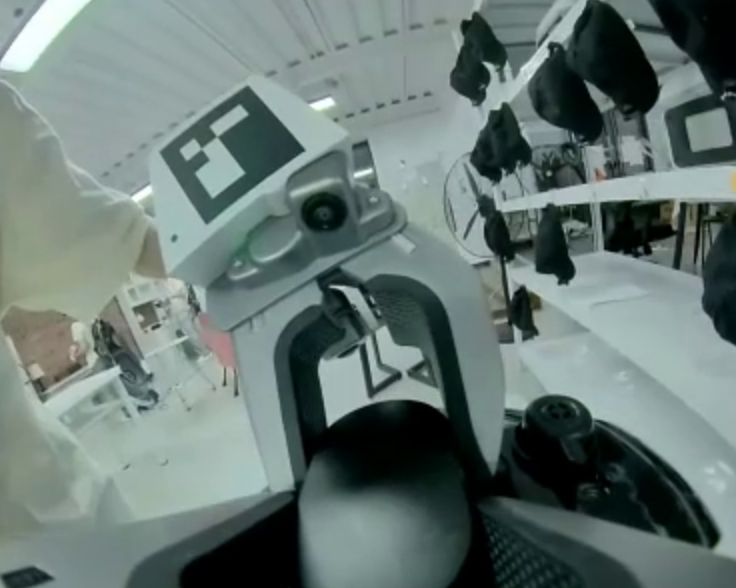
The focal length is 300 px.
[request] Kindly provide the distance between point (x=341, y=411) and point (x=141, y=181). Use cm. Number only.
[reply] 426.5
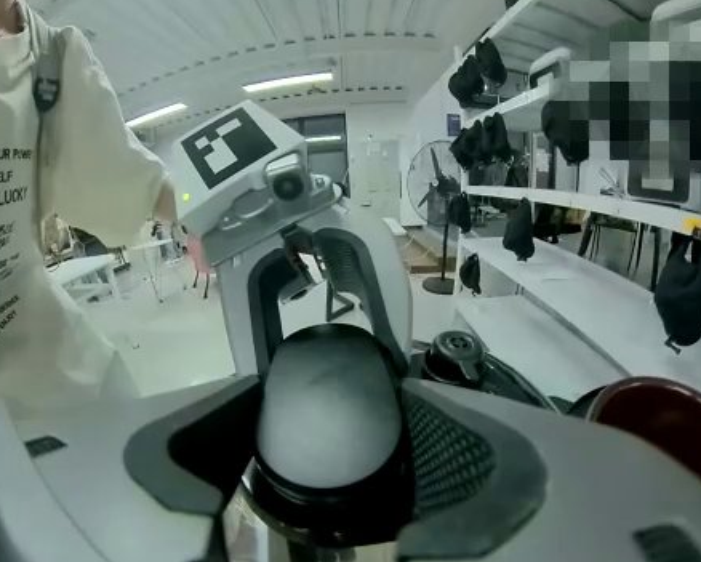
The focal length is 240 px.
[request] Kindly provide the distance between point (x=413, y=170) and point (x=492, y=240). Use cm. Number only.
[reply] 291.1
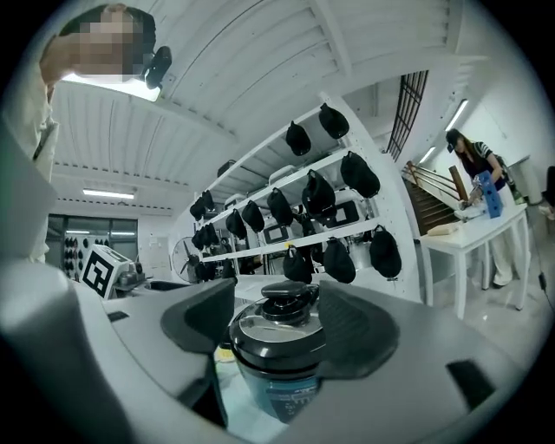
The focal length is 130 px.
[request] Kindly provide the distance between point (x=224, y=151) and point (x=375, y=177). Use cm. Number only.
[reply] 250.1
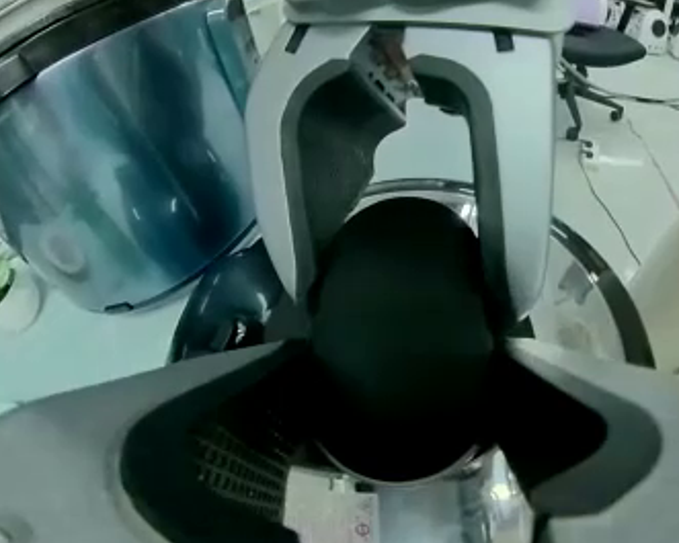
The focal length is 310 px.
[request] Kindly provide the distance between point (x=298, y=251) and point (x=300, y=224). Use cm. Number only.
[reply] 0.9
